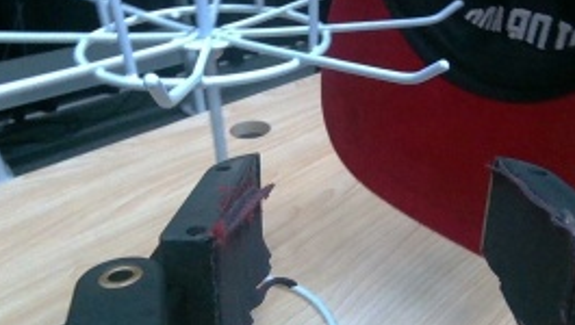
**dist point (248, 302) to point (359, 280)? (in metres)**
0.274 m

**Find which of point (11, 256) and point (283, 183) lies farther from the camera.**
point (283, 183)

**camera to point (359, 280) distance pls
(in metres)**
0.352 m

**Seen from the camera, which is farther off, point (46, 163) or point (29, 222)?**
point (46, 163)

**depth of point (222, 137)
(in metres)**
0.227 m

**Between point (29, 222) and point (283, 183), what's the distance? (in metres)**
0.233 m

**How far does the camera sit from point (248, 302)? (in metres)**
0.092 m

